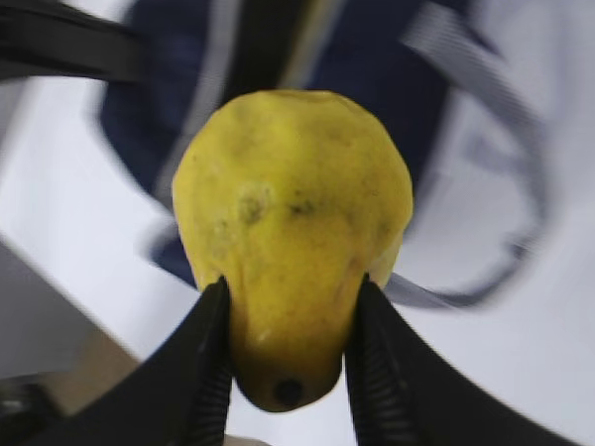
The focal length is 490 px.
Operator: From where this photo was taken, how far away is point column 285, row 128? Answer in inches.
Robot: 5 in
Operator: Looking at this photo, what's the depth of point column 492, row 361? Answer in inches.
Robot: 14 in
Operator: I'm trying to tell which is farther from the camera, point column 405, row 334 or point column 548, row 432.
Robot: point column 405, row 334
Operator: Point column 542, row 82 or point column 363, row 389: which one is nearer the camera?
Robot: point column 363, row 389
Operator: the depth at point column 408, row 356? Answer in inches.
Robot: 3 in
